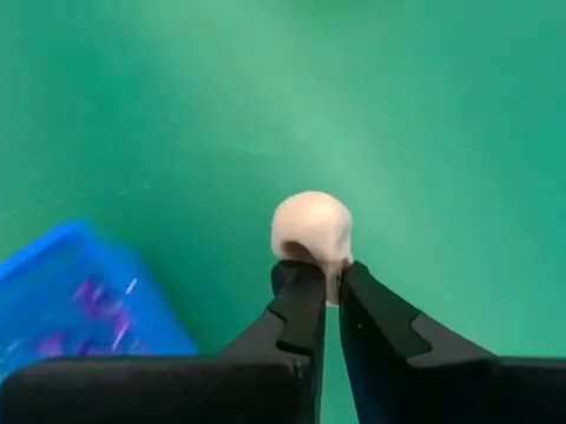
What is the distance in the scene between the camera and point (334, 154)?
0.206 meters

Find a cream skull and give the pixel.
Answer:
[313,230]

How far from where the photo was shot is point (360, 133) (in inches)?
8.08

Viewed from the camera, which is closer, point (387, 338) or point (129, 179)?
point (387, 338)

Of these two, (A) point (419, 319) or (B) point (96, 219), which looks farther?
(B) point (96, 219)

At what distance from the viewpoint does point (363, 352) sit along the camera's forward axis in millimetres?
79

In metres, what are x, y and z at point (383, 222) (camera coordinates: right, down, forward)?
(0.054, 0.005, 0.202)

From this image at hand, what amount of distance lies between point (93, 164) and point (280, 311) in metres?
0.183

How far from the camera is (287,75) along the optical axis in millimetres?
210

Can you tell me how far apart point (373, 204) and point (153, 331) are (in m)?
0.133

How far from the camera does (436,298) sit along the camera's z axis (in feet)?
0.646

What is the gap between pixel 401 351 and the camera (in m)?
0.060

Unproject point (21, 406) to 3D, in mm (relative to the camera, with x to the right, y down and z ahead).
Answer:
(-25, 18, 37)

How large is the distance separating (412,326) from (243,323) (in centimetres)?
14.9

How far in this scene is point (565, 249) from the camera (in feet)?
0.629

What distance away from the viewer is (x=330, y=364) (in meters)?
0.200

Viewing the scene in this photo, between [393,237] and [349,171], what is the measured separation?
42 mm
